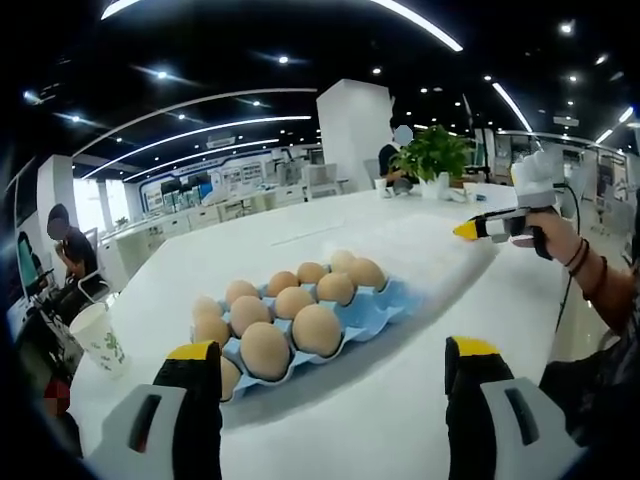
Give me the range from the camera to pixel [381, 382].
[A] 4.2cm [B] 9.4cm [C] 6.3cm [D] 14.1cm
[D]
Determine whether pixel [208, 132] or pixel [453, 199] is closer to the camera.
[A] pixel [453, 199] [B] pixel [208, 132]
[A]
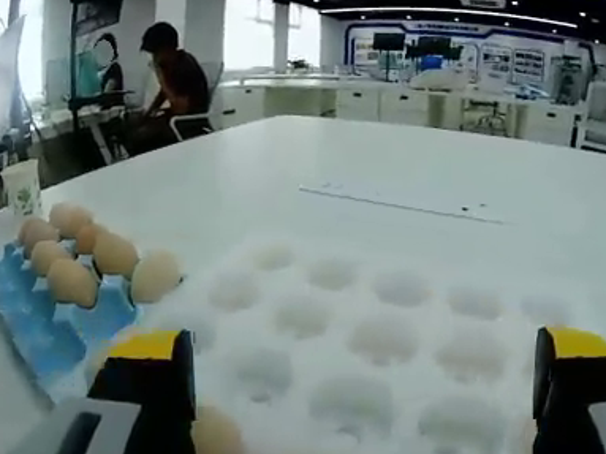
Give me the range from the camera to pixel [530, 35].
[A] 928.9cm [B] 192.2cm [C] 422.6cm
[C]
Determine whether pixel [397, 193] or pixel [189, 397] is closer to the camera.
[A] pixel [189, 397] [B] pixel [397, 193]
[A]
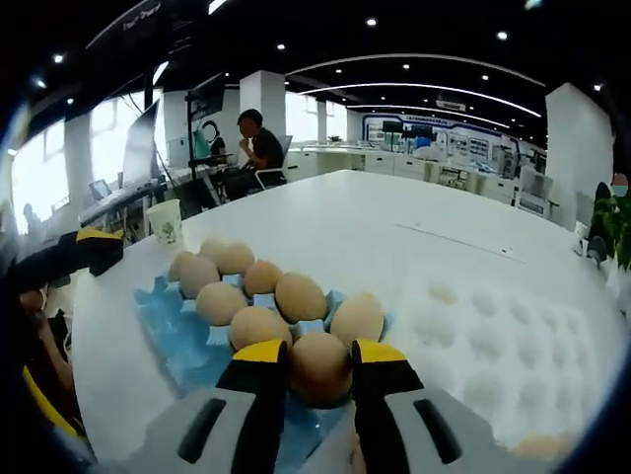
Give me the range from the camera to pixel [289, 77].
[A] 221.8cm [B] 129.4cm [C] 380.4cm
[C]
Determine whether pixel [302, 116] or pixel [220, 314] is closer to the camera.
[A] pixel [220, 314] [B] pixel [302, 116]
[A]
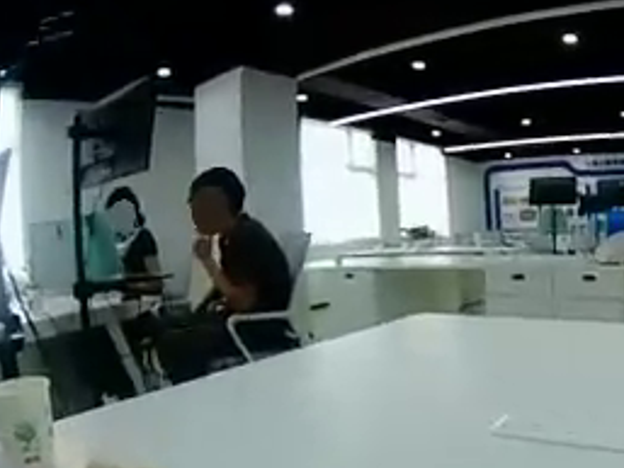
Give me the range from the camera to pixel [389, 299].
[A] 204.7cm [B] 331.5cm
[B]
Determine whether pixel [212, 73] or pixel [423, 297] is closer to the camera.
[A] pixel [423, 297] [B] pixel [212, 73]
[A]
